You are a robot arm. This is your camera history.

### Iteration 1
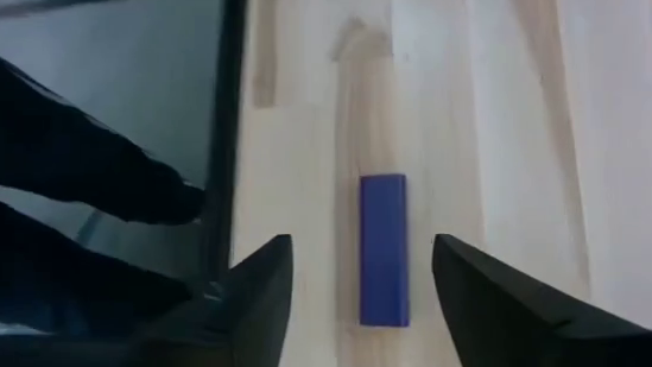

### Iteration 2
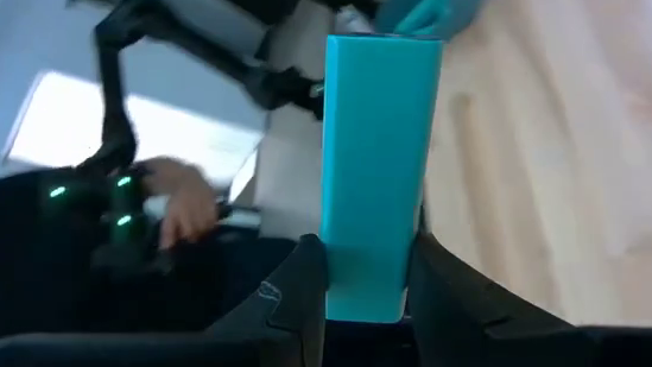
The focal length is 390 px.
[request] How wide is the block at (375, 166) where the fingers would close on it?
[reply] 0.9 inches
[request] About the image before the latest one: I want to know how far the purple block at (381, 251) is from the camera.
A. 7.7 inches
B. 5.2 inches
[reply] A
